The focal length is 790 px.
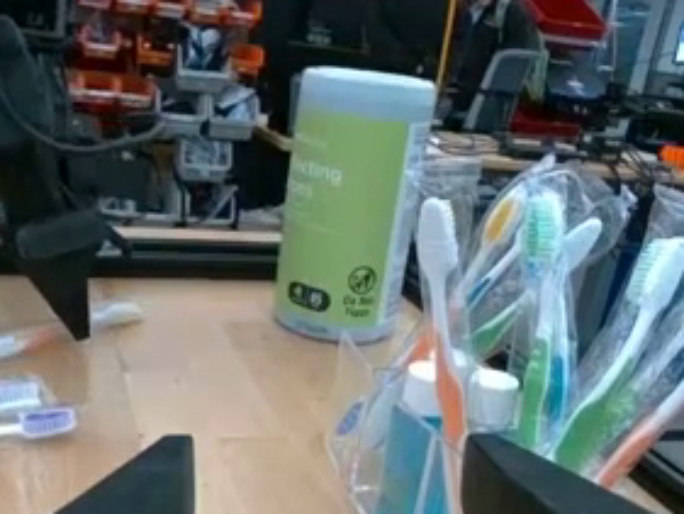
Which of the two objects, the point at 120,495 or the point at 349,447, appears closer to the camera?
the point at 120,495

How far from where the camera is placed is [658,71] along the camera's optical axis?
5363 mm

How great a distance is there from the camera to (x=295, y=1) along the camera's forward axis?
7.713 feet

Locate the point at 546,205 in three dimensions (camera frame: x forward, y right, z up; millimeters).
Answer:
(273, 66, 16)

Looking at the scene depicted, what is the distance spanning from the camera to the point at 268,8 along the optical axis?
2344 millimetres

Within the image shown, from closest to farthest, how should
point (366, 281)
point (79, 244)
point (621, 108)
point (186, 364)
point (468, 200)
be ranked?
point (468, 200) → point (79, 244) → point (186, 364) → point (366, 281) → point (621, 108)

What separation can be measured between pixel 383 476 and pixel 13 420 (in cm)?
22.4

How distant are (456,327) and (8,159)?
31.3 centimetres

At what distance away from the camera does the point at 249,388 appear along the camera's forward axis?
0.548 metres

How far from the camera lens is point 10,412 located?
450 millimetres

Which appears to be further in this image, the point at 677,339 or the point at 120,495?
the point at 677,339

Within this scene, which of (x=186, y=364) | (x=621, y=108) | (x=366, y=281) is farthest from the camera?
(x=621, y=108)

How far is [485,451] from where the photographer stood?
0.332 feet

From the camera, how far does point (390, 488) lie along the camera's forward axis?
38.8 cm

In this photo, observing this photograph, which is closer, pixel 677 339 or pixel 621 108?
pixel 677 339

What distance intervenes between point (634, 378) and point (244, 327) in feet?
1.381

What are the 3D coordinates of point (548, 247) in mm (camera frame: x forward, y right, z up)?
(275, 68, 3)

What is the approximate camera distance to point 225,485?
0.424 m

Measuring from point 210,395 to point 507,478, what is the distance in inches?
17.81

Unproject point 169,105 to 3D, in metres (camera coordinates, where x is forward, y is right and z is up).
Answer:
(2.393, -0.527, 0.453)

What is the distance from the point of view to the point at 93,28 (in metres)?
2.192

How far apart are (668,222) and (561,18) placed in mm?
4645

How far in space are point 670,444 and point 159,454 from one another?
270.9 cm
